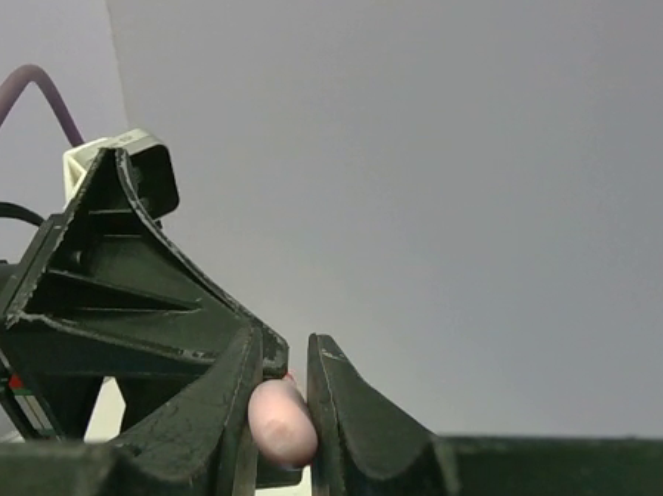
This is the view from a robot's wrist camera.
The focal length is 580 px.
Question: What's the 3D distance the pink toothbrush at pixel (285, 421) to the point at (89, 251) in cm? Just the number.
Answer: 13.4

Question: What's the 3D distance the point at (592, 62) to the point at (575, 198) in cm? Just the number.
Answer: 9.3

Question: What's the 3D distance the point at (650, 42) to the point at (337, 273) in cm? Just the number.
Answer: 34.7

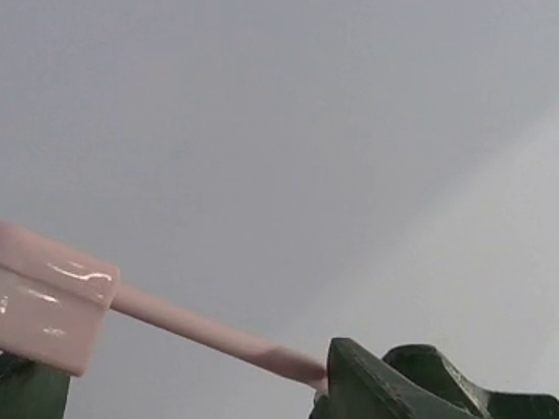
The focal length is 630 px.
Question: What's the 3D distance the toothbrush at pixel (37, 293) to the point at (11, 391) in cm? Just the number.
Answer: 1.8

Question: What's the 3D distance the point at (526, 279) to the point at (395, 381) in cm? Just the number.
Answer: 80.7

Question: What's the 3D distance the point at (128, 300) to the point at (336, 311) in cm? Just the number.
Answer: 73.2

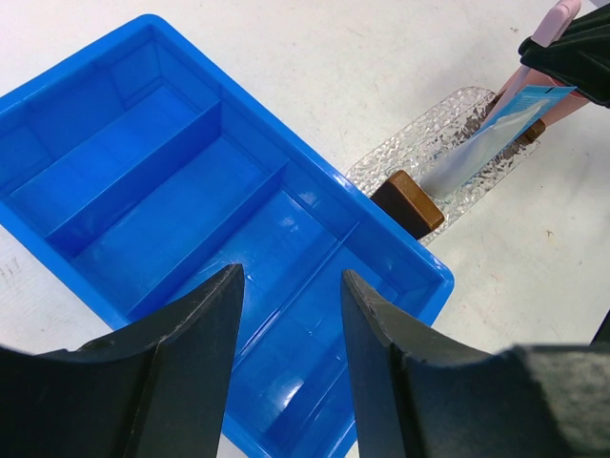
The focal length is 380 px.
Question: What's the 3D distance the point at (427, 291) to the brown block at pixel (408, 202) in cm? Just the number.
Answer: 7.7

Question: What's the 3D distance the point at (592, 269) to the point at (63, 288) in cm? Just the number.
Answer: 56.6

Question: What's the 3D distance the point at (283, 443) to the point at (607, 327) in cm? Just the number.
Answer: 38.6

